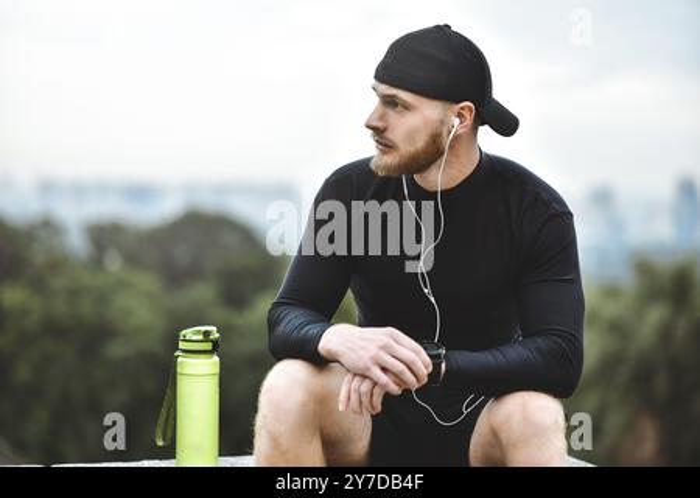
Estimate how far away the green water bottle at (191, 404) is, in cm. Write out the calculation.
Opposite edges: (188, 327), (186, 466)
Physical size: about 37.3 cm
Apparent size = sqrt((188 - 186)^2 + (466 - 327)^2) = 139 px
Focal length: about 1050 px
Depth = focal length * physical size / apparent size = 1050 * 37.3 / 139 = 281.8 cm
